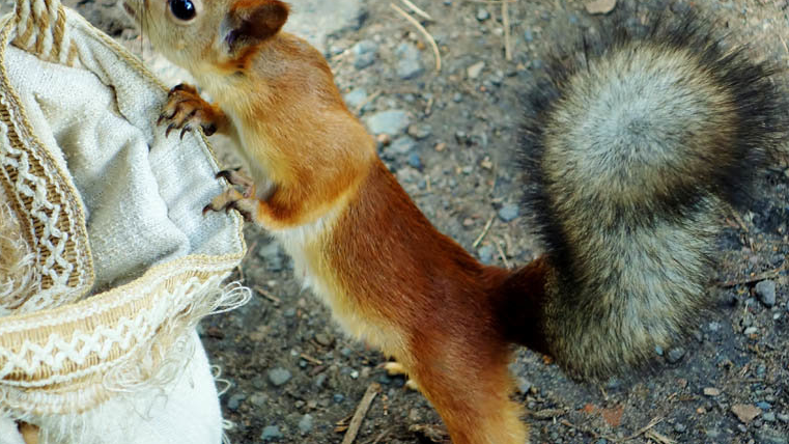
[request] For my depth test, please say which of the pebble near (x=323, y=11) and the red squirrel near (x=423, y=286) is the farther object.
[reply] The pebble is the more distant one.
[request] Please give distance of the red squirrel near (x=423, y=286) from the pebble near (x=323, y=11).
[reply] It's about 20.0 centimetres.
